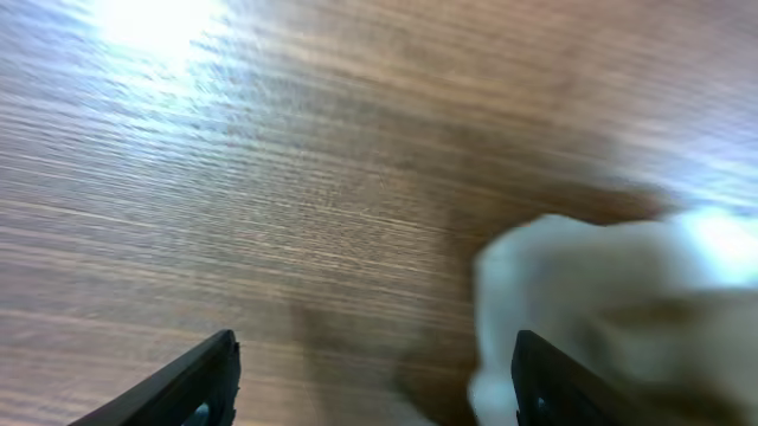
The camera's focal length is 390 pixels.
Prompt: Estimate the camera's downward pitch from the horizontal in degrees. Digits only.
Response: 78

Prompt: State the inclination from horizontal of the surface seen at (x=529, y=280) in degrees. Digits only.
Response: 0

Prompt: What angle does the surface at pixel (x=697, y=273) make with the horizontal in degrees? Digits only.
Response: 5

